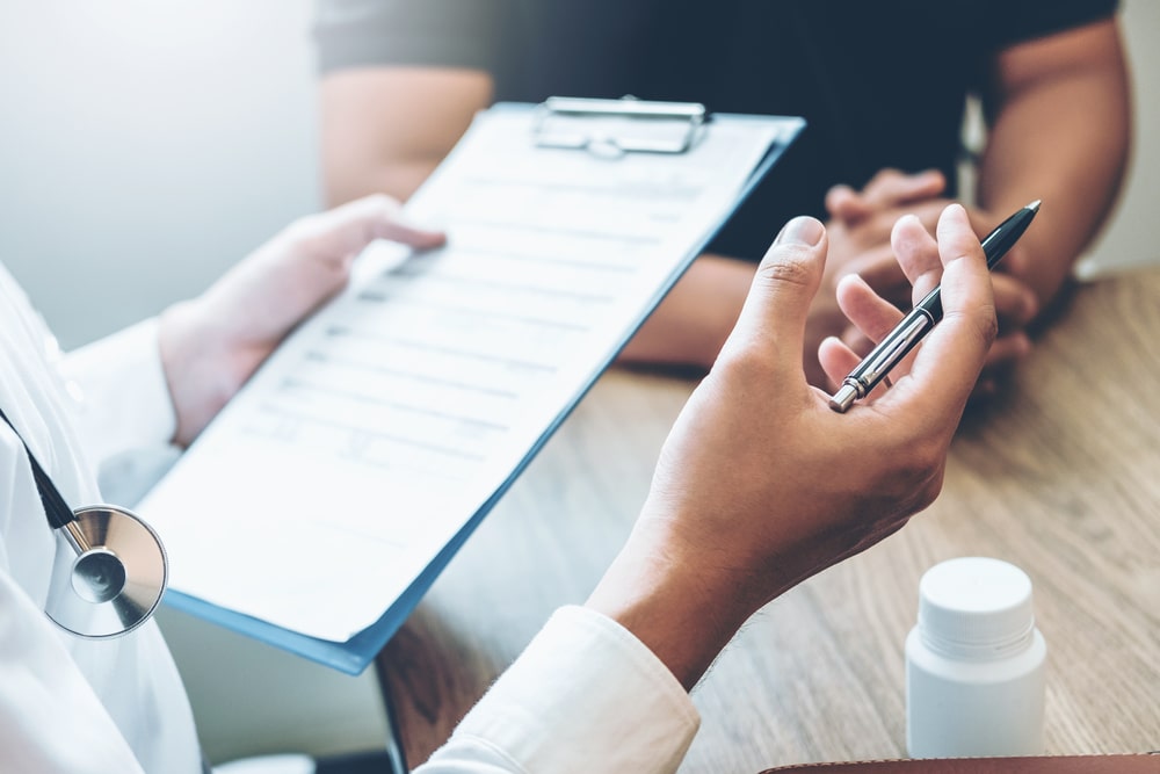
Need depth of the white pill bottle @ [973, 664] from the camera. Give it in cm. 57.9 cm
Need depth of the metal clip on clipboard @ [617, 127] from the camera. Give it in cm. 77.6 cm
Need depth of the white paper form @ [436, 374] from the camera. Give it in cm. 70.4 cm
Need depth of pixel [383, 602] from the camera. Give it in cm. 61.6 cm
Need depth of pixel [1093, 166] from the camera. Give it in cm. 95.4 cm
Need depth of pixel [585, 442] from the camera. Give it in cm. 82.8 cm
